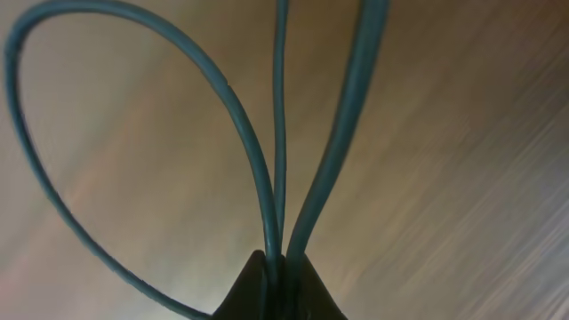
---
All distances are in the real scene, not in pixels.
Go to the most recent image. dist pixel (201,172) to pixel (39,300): 0.286 m
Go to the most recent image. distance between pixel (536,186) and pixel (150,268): 0.392 m
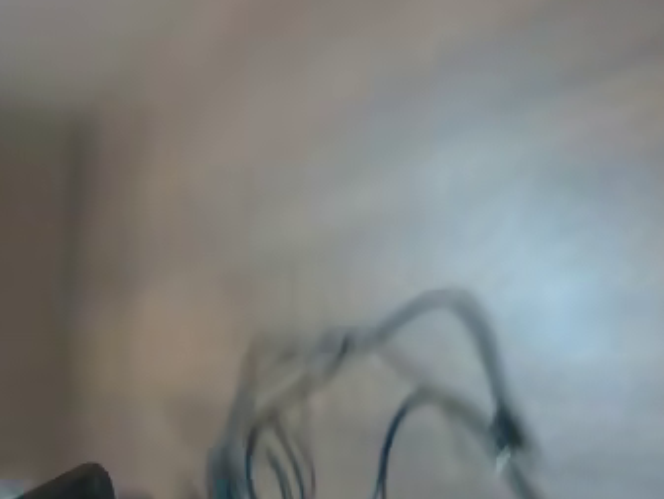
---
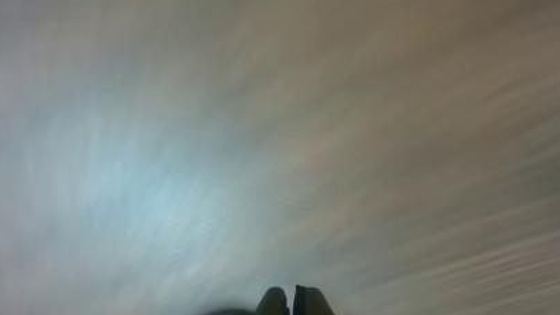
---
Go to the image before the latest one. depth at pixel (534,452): 0.272 m
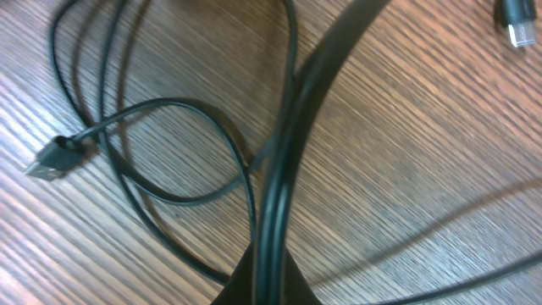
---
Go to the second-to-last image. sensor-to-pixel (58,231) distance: 0.225 m
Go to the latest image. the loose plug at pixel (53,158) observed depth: 0.135 m
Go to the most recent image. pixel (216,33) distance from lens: 0.122 m
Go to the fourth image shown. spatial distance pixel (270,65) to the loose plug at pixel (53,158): 0.116 m
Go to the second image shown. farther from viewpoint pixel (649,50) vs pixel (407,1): Pixel (407,1)
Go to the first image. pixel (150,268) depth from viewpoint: 0.336 m
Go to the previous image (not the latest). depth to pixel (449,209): 0.158 m
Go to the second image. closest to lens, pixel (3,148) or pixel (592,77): Pixel (592,77)
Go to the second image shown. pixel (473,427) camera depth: 0.304 m
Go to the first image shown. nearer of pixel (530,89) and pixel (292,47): Pixel (530,89)
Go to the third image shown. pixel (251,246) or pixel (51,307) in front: Pixel (251,246)
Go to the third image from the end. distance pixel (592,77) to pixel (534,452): 0.166 m
